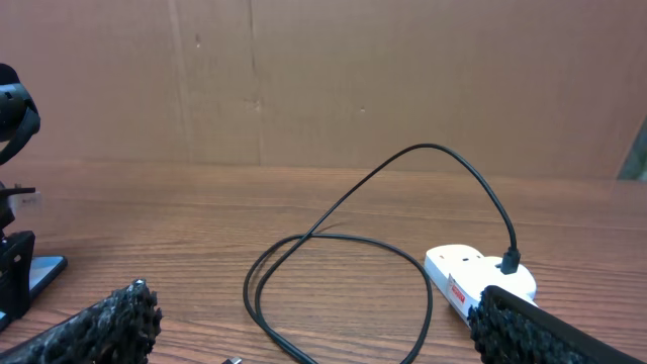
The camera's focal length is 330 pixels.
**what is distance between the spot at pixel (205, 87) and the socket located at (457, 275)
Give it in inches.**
20.4 in

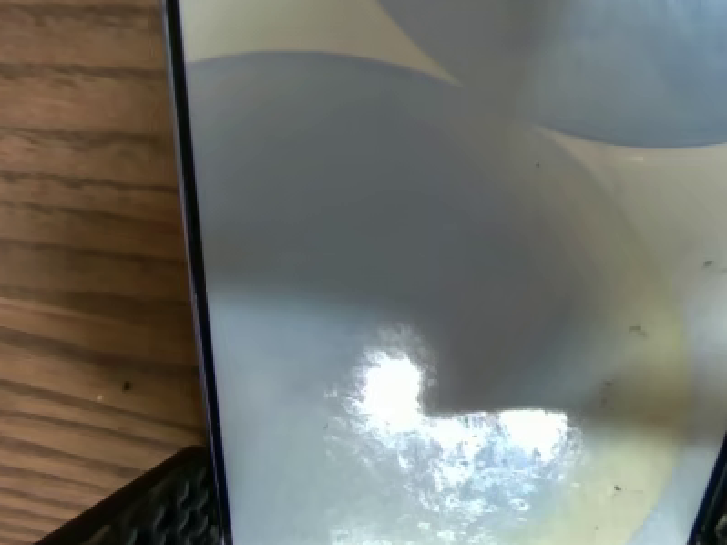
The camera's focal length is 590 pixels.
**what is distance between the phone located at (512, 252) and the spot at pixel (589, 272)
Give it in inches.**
0.4 in

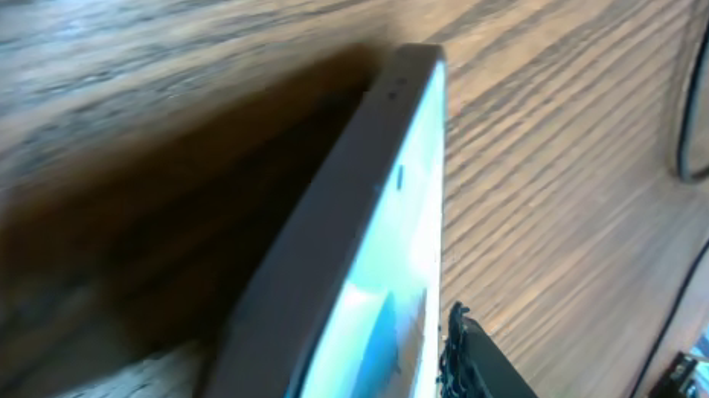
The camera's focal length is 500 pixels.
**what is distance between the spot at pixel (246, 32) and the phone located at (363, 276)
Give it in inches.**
1.6 in

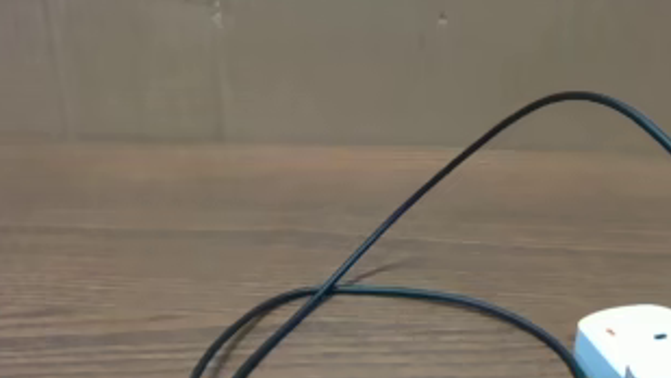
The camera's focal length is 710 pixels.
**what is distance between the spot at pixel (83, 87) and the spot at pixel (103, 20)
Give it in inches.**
2.6 in

